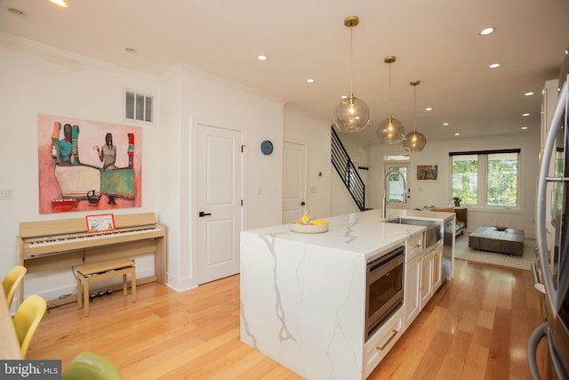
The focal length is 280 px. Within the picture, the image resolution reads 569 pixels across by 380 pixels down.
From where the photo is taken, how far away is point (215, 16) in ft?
7.89

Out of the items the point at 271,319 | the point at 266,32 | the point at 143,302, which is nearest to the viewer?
the point at 271,319

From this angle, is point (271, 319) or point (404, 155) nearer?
point (271, 319)

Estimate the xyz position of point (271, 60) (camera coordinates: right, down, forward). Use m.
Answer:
(-0.15, -1.49, 3.24)

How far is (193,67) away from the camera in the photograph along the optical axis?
344 centimetres

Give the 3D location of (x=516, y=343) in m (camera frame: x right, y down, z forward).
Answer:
(1.97, 1.30, 2.40)

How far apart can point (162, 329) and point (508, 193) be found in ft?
29.9

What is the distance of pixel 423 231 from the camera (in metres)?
2.64

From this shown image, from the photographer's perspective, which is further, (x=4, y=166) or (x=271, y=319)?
(x=4, y=166)

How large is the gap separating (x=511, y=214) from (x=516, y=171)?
118 cm

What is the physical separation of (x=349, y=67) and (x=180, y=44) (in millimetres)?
1940

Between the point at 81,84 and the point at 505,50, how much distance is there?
4643 millimetres

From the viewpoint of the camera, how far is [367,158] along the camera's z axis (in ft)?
33.1

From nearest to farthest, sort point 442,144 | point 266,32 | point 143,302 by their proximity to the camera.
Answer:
1. point 266,32
2. point 143,302
3. point 442,144

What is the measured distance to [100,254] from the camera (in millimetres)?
3357

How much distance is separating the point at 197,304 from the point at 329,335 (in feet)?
5.93

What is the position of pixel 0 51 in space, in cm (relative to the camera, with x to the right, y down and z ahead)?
(-275, -135, 273)

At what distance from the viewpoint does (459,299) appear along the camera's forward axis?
3.29m

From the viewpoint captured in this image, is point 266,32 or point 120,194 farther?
point 120,194

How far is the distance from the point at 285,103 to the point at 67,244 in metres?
3.69

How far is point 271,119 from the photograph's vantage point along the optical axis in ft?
15.0

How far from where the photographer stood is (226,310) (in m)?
2.99

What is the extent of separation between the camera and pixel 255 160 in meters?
4.32
